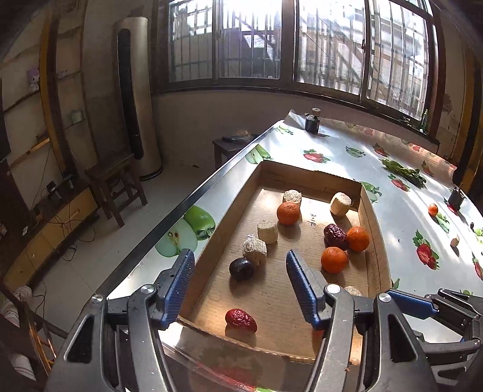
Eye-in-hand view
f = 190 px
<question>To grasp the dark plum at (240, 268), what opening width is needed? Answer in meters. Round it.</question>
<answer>Around 0.03 m, I'd say.</answer>
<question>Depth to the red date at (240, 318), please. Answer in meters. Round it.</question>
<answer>Approximately 0.14 m.</answer>
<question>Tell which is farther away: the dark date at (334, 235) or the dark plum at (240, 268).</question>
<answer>That would be the dark date.</answer>
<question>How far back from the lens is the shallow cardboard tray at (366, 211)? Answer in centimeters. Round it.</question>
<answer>Looks like 26 cm.</answer>
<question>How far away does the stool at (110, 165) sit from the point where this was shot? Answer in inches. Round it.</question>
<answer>44 in.</answer>
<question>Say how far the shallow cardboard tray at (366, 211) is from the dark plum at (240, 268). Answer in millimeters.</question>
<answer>227 mm</answer>
